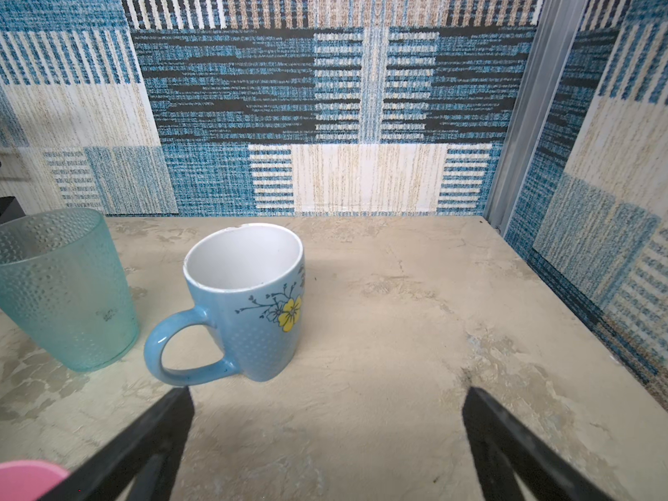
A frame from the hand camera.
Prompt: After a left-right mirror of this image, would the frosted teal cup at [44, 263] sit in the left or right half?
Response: Right

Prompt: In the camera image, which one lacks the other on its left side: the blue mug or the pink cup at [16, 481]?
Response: The pink cup

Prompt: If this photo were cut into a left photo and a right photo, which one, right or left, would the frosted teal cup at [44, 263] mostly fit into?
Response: Left

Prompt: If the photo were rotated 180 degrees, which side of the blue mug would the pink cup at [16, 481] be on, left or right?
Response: Right

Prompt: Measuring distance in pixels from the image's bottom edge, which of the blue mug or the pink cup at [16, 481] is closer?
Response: The pink cup

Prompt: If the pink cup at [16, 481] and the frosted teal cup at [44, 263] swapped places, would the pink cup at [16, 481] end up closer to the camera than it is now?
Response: No

